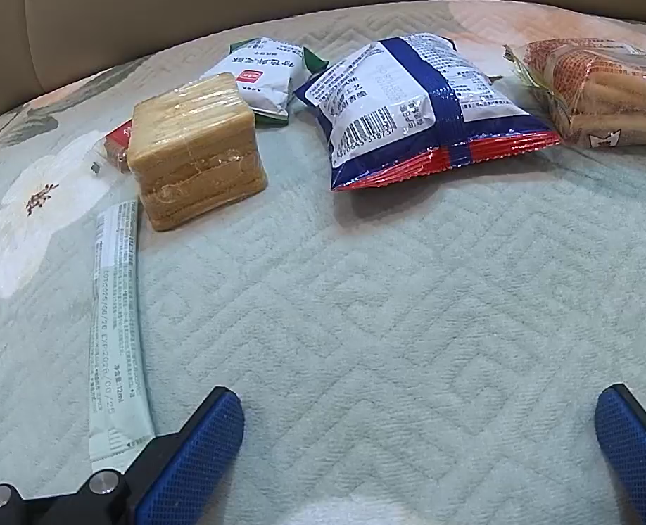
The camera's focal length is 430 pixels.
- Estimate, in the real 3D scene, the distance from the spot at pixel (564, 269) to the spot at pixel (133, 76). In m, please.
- About 0.360 meters.
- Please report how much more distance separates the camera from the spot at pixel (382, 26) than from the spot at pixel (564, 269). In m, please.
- About 0.158 meters.
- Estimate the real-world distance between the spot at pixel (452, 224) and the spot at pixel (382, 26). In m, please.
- About 0.209 meters.
